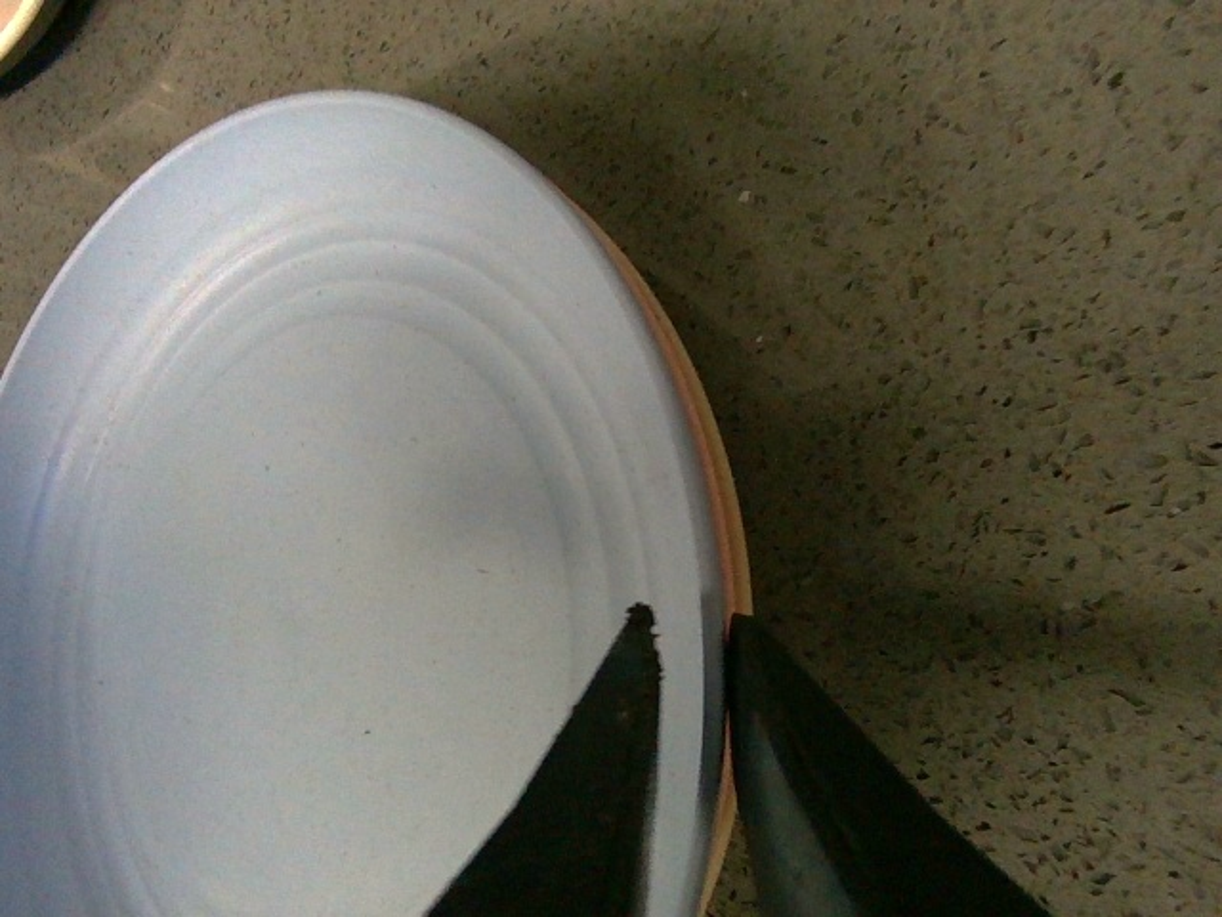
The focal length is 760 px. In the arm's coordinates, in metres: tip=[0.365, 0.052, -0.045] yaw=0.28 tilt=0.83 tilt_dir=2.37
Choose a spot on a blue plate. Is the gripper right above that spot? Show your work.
Blue plate: at (327, 554)
Where the gripper would land: (671, 638)
Gap right in the image ≈ -0.091 m
Gap up in the image ≈ 0.013 m
Image right, in the arm's axes = (cos(yaw), sin(yaw)) = (cos(0.28), sin(0.28)) = (0.961, 0.276)
Image up, in the arm's axes = (-sin(yaw), cos(yaw)) = (-0.276, 0.961)
Move = gap right × image right + gap up × image up = -0.091 × (0.961, 0.276) + 0.013 × (-0.276, 0.961) = (-0.091, -0.013) m
Target = tip + move = (0.365, 0.052) + (-0.091, -0.013) = (0.274, 0.039) m
Distance to move = √((-0.091)² + (-0.013)²) = 0.092 m
Lined up (within 0.02 m)? 0.092 ≥ 0.02, so no
